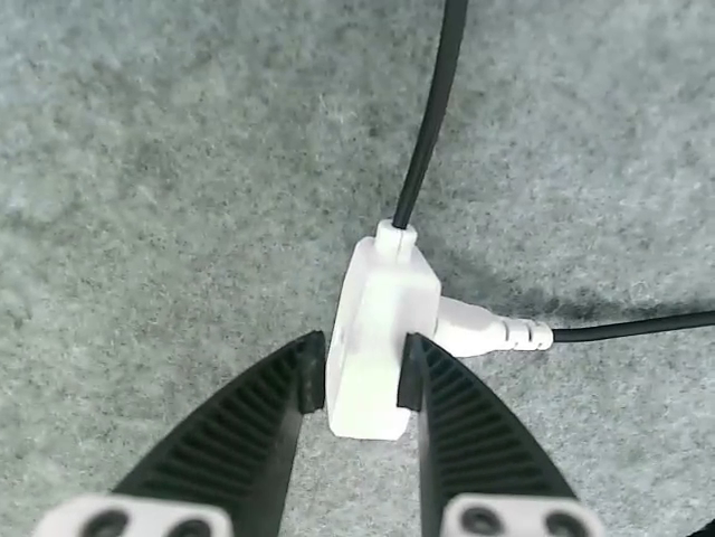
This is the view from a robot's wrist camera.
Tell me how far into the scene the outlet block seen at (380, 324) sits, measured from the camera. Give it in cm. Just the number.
12.9
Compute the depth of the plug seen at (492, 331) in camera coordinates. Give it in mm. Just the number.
141
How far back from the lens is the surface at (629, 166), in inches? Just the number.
5.3
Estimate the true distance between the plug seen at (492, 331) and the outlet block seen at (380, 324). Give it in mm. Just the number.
34
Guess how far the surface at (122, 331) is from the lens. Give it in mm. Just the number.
159
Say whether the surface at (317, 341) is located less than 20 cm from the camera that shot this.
Yes.
